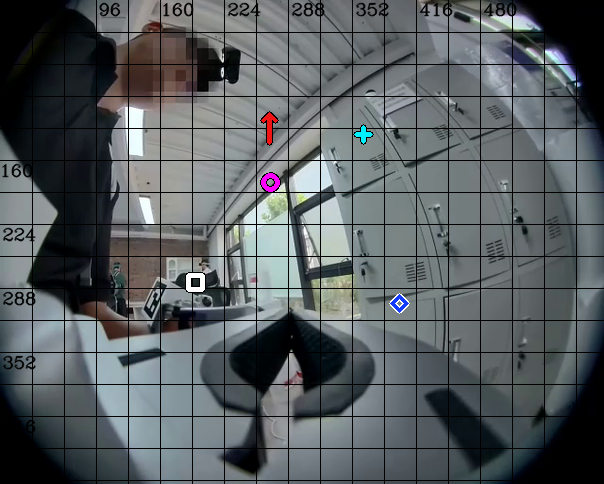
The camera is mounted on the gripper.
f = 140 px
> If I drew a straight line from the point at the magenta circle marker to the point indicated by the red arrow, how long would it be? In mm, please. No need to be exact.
1081 millimetres
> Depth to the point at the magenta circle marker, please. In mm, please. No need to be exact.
2325 millimetres
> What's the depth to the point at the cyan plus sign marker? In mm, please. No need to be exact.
539 millimetres
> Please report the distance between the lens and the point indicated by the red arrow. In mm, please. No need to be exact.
1414 millimetres
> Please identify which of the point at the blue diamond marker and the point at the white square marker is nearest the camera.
The point at the blue diamond marker
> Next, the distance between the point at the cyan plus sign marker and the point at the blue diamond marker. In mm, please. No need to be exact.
745 millimetres
